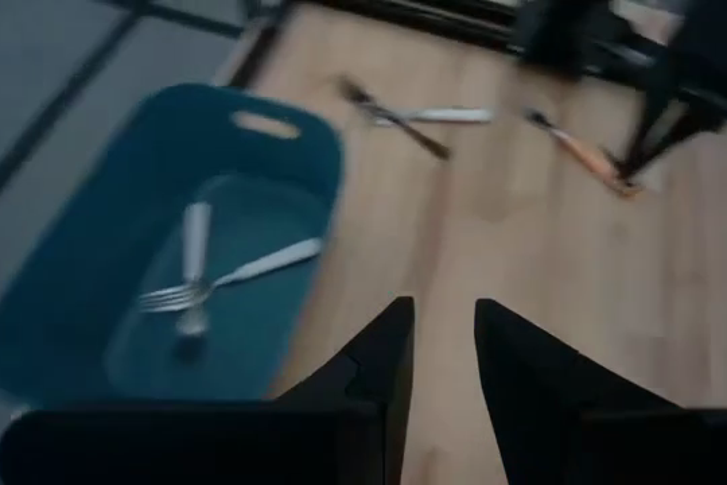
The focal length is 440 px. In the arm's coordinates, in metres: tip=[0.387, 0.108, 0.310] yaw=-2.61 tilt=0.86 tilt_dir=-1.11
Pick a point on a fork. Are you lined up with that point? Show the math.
Fork: at (174, 298)
Where the gripper would land if lowered vertically: (398, 443)
Offset right in the image ≈ -0.215 m
Offset up in the image ≈ 0.122 m
Image right, in the arm's axes = (cos(yaw), sin(yaw)) = (cos(-2.61), sin(-2.61)) = (-0.862, -0.507)
Image up, in the arm's axes = (-sin(yaw), cos(yaw)) = (0.507, -0.862)
Move = offset right × image right + offset up × image up = -0.215 × (-0.862, -0.507) + 0.122 × (0.507, -0.862) = (0.247, 0.004) m
Target = tip + move = (0.387, 0.108) + (0.247, 0.004) = (0.634, 0.112) m
Distance to move = √(0.247² + 0.004²) = 0.247 m
Lined up (within 0.02 m)? 0.247 ≥ 0.02, so no
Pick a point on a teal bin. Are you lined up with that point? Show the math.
Teal bin: at (76, 348)
Where the gripper would land if lowered vertically: (398, 443)
Offset right in the image ≈ -0.262 m
Offset up in the image ≈ 0.061 m
Image right, in the arm's axes = (cos(yaw), sin(yaw)) = (cos(-2.61), sin(-2.61)) = (-0.862, -0.507)
Image up, in the arm's axes = (-sin(yaw), cos(yaw)) = (0.507, -0.862)
Move = offset right × image right + offset up × image up = -0.262 × (-0.862, -0.507) + 0.061 × (0.507, -0.862) = (0.257, 0.080) m
Target = tip + move = (0.387, 0.108) + (0.257, 0.080) = (0.644, 0.188) m
Distance to move = √(0.257² + 0.080²) = 0.269 m
Lined up (within 0.02 m)? 0.269 ≥ 0.02, so no
